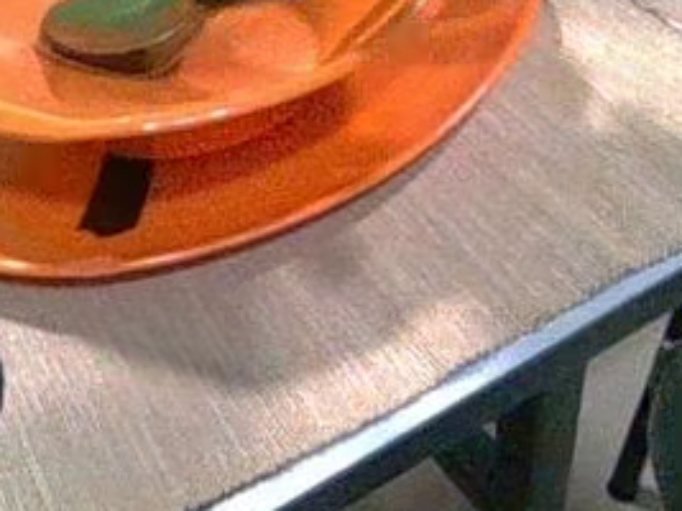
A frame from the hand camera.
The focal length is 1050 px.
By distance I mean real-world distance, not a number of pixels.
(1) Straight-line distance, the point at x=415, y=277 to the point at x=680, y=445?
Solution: About 160mm.
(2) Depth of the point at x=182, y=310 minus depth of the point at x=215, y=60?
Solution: About -56mm.
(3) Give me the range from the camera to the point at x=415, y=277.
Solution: About 256mm.
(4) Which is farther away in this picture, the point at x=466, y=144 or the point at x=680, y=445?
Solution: The point at x=466, y=144.
